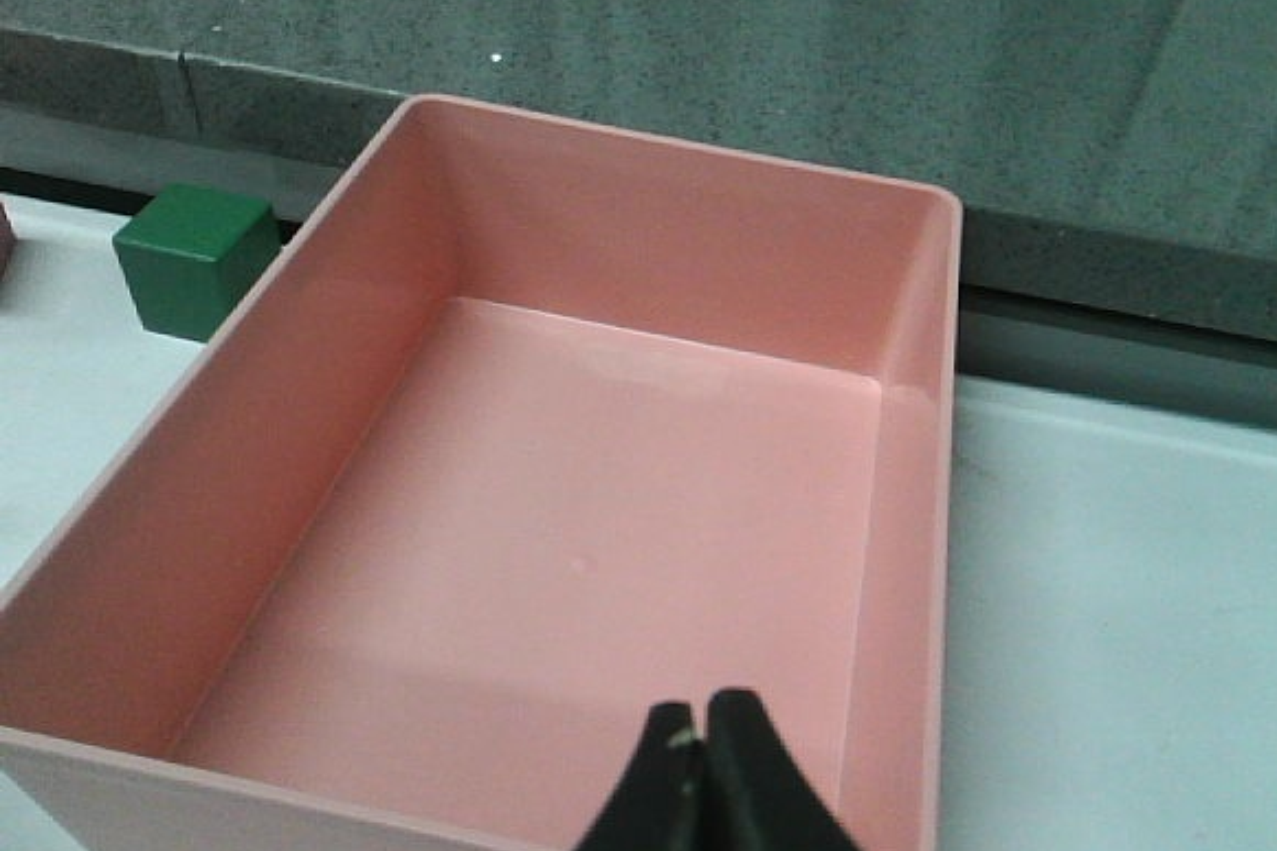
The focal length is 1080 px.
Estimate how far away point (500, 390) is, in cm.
49.0
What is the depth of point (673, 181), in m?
0.471
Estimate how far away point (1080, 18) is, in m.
0.620
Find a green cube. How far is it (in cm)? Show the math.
Pixel: (194, 260)
Opposite edges: (138, 315), (237, 195)
Apparent span = √((237 − 138)² + (315 − 195)²) = 156 px
Physical span ≈ 7.0 cm
Distance from the camera = focal length × physical span / apparent span = 1080 × 7.0 / 156 = 48.5 cm
